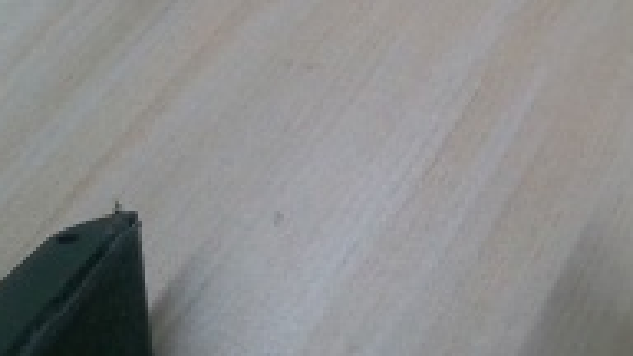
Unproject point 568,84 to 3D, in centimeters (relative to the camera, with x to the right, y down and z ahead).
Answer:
(4.8, -1.8, 13.6)

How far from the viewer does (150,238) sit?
12.1cm

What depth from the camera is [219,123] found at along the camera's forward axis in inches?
5.21

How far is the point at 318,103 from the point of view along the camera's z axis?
0.134m

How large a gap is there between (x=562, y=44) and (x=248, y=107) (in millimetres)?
62

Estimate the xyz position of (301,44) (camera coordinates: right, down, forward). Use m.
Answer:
(-0.003, -0.026, 0.142)

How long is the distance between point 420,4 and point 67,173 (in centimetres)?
7.6

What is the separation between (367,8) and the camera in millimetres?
146

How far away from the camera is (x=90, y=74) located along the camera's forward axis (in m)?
0.139

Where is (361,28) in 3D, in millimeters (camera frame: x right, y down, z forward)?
(9, -30, 144)

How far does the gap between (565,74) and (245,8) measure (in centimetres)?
6.4

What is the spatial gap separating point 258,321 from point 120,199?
0.119 feet

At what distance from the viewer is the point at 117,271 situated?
7.9cm

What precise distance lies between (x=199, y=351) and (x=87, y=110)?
0.056m

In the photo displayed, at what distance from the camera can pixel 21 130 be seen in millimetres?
133

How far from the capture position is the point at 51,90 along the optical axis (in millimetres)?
137

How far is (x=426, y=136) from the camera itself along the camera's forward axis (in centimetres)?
13.1
